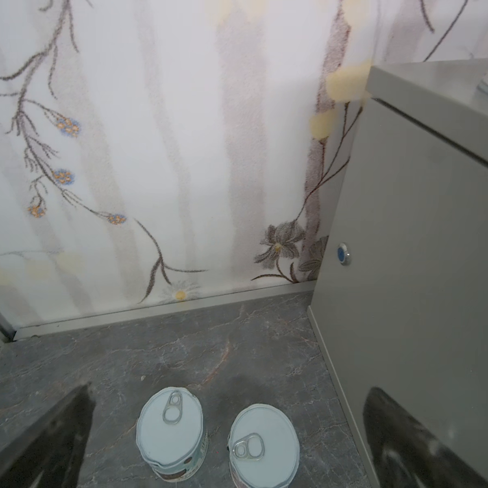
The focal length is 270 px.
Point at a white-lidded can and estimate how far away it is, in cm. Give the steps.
Position in the image: (262, 438)
Edge pixels: (228, 445), (299, 445)
Size in the image = 299 - 228 = 71 px
Real size ≈ 7.5 cm
Depth = focal length · real size / size in the image = 270 · 7.5 / 71 = 28.5 cm
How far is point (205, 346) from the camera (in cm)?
43.4
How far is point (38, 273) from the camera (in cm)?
43.0
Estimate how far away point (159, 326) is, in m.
0.461
